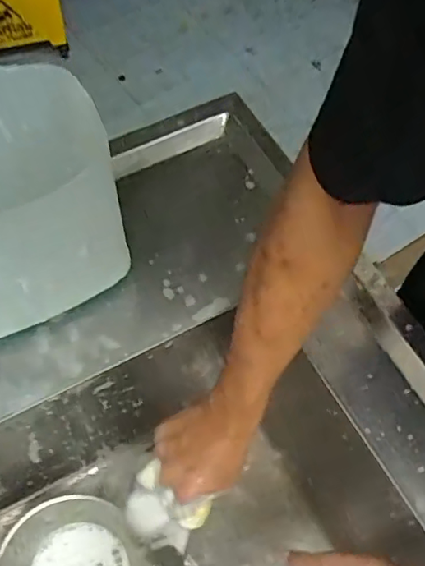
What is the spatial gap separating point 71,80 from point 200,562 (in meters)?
0.625

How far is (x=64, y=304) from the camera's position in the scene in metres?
0.574

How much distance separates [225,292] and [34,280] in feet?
0.692

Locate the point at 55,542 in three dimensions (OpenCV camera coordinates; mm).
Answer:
(-221, 366, 742)

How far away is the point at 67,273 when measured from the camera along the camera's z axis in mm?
537

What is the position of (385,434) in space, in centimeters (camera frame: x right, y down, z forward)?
(17.2, 15.2, 55.4)

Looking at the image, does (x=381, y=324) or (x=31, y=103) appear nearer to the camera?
(x=31, y=103)

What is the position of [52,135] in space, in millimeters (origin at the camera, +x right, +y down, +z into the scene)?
(-150, -135, 536)

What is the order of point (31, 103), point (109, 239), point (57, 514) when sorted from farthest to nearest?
point (57, 514) > point (109, 239) > point (31, 103)

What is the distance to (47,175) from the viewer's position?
1.821ft

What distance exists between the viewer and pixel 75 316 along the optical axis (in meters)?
0.591

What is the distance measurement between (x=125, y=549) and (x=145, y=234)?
1.455ft

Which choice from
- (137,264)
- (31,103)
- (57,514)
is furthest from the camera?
(57,514)

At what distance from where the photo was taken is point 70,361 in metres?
0.571

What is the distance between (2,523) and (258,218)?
55.5cm

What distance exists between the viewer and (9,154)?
20.89 inches

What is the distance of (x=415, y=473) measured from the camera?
0.539m

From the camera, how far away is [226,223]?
677mm

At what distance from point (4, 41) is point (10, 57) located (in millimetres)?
87

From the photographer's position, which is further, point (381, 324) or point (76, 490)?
point (76, 490)

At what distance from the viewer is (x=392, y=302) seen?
62.0 cm

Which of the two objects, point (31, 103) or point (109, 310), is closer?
point (31, 103)

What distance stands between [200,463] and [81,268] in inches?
8.70
